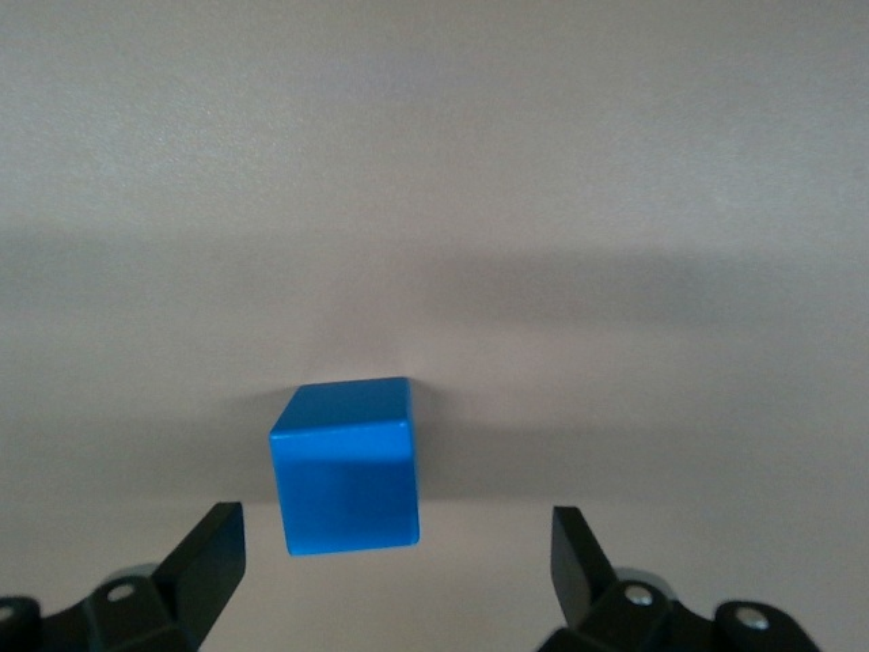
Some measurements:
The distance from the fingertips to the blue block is 0.035 m.
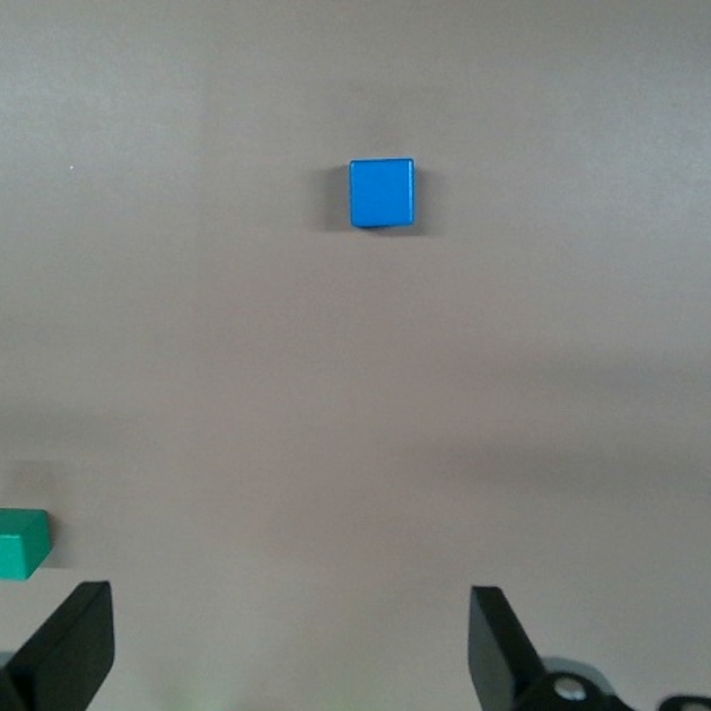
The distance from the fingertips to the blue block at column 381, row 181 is 0.371 m.
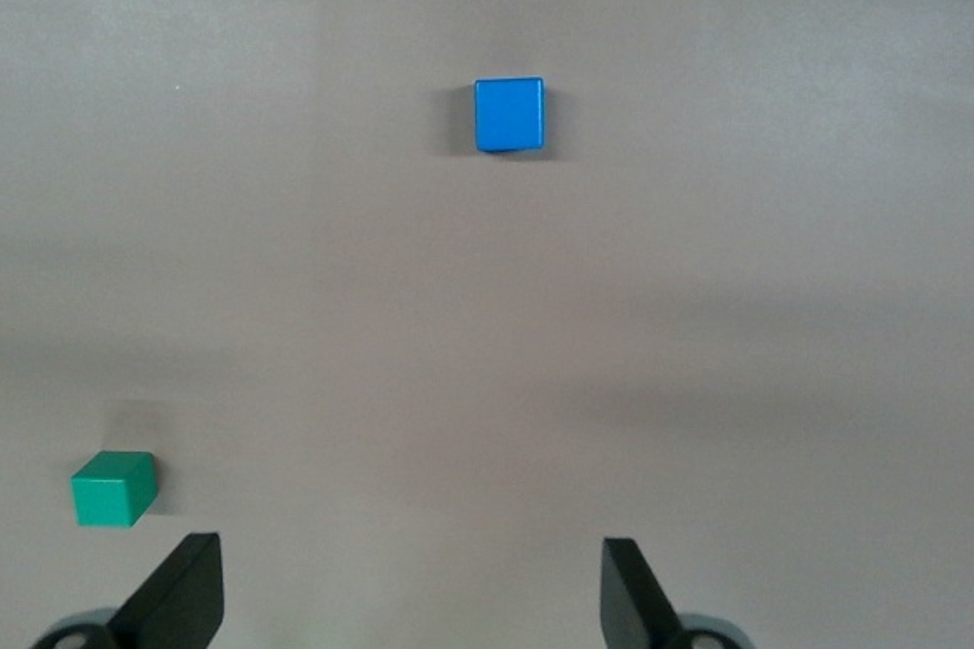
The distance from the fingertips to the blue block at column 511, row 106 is 0.371 m.
